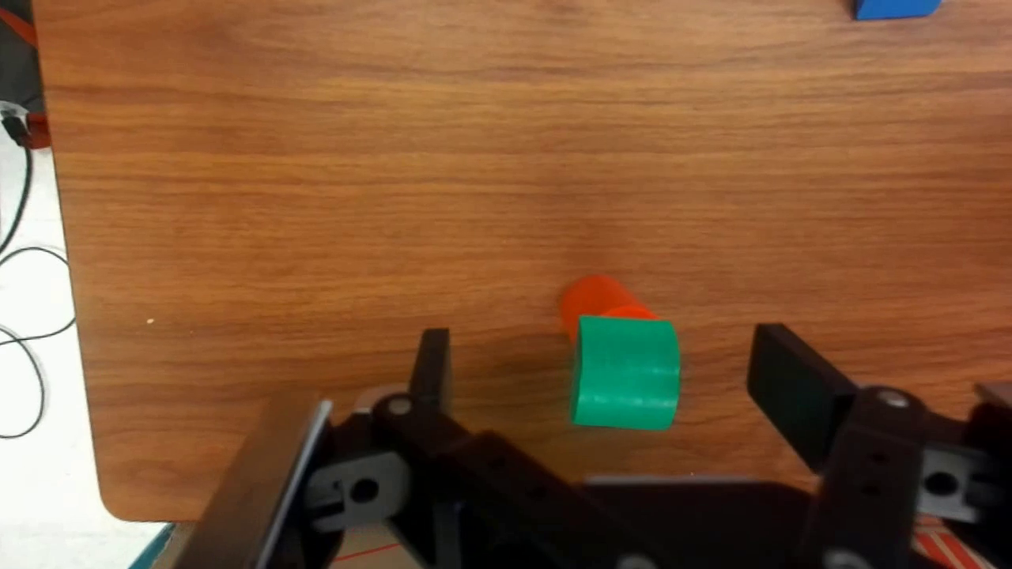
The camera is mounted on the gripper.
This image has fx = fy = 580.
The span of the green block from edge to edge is 29 mm.
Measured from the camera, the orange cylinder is 220 mm away.
